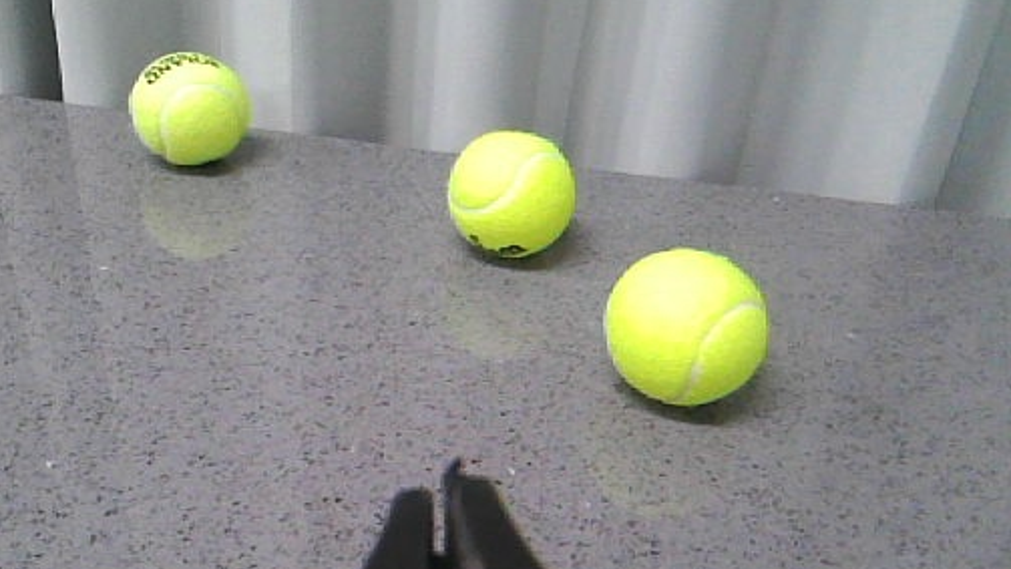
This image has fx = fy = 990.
1. gripper aperture needed for the ball at pixel (686, 318) (m)?
0.064 m wide.
